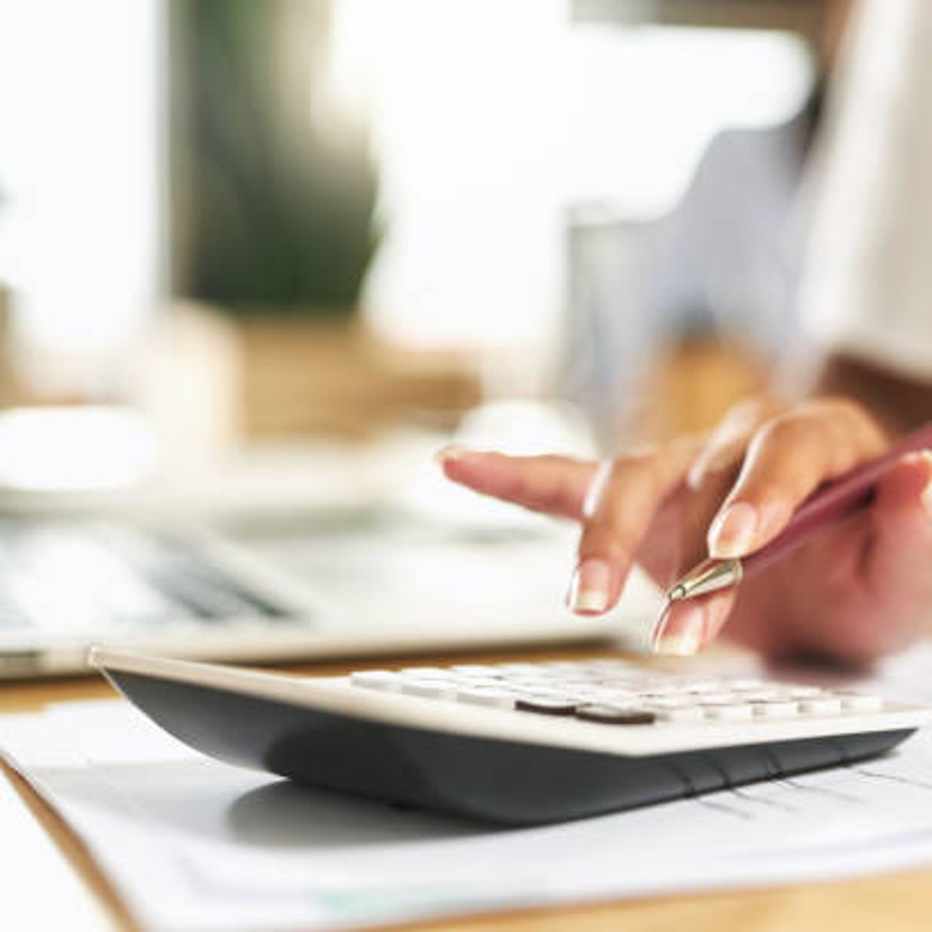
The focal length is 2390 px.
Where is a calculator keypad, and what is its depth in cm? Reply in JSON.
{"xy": [615, 693], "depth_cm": 50.7}
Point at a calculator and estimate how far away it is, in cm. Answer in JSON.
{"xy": [515, 732], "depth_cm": 45.0}
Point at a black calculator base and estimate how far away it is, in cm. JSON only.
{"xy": [464, 761], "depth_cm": 45.1}
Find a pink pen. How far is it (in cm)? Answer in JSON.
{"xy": [862, 485], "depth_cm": 60.2}
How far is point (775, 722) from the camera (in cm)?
49.0
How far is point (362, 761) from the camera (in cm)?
46.4
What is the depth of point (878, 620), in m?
0.643
